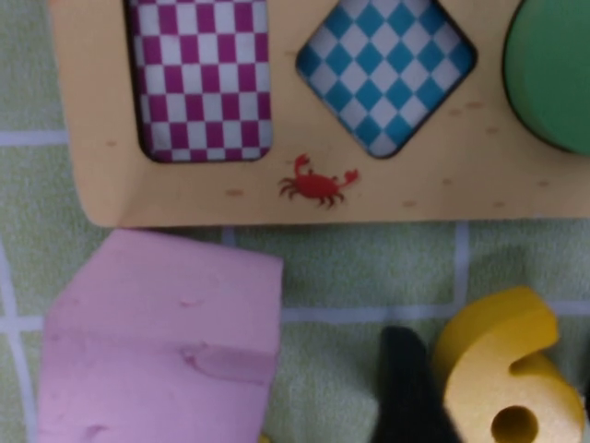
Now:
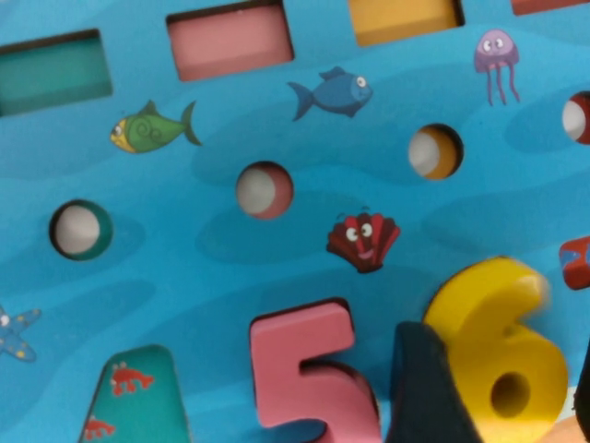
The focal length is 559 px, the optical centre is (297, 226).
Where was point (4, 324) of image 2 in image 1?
out of view
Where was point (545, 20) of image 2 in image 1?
out of view
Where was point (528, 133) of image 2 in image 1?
out of view
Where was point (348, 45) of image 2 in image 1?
out of view
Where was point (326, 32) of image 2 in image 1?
out of view
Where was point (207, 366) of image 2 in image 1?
out of view
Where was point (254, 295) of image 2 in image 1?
out of view
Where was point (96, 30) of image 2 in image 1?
out of view
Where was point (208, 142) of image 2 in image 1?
out of view
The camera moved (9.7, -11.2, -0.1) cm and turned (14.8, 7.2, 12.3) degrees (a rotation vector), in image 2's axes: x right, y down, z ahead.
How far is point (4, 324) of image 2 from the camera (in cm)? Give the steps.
In image 1: out of view, so can't triangulate
Depth: about 11.3 cm
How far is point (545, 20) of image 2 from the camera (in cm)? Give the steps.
In image 1: out of view, so can't triangulate
Depth: about 12.8 cm
